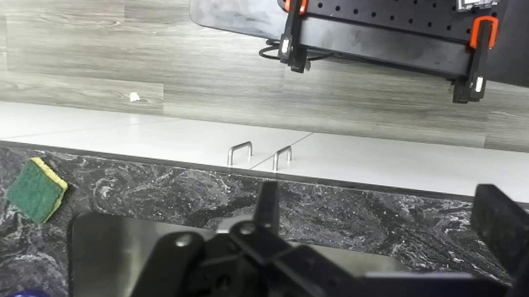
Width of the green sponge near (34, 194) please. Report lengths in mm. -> 80 mm
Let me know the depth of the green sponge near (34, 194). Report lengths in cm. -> 55.6 cm
